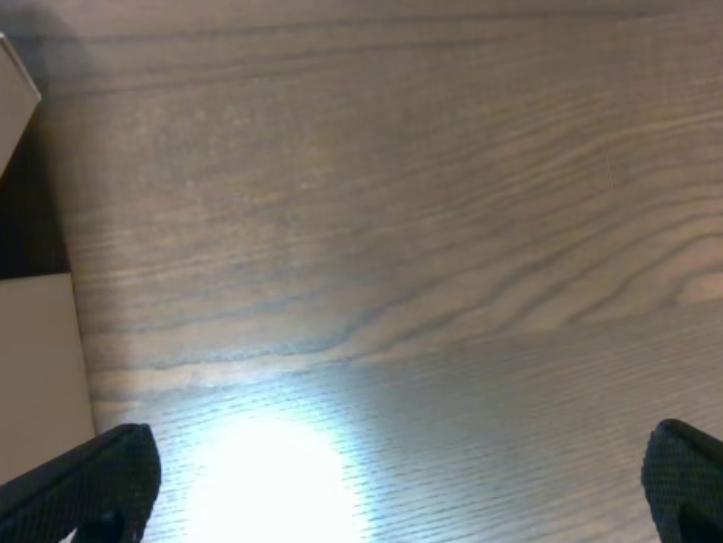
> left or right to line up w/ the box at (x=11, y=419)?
left
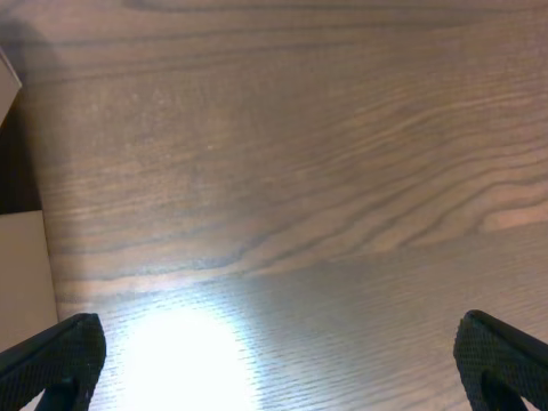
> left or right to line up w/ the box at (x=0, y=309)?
left
